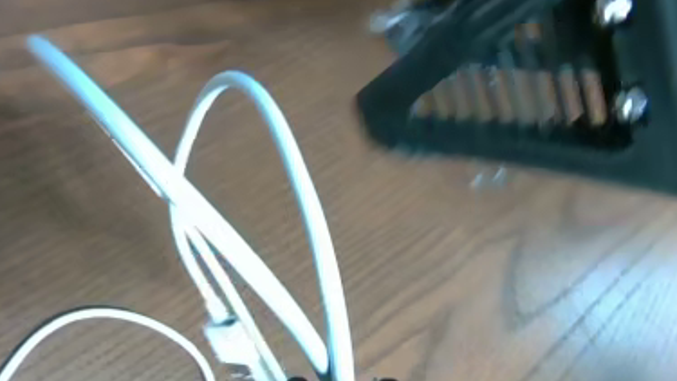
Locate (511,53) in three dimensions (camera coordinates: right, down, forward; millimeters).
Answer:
(38, -30, 130)

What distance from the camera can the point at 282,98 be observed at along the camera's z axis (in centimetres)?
30.4

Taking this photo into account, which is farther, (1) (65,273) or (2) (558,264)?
(2) (558,264)

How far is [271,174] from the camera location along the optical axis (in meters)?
0.288

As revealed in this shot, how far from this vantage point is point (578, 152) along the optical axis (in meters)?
0.129

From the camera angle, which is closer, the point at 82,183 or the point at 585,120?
the point at 585,120

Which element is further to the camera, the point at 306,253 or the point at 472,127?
the point at 306,253

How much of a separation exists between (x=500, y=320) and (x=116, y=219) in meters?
0.225

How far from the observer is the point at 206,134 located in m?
0.275

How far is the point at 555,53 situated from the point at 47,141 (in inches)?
7.73

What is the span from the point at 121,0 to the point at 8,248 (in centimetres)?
12.3

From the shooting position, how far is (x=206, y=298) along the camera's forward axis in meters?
0.246

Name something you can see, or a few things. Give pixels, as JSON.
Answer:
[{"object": "white cable", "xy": [325, 286]}]

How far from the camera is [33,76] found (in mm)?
240

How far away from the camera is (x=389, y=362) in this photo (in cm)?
29.5

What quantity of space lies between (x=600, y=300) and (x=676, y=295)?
0.102 m

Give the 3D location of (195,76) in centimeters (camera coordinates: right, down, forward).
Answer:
(-6.8, -5.4, 28.1)

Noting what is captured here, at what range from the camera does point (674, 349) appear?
1.444 ft
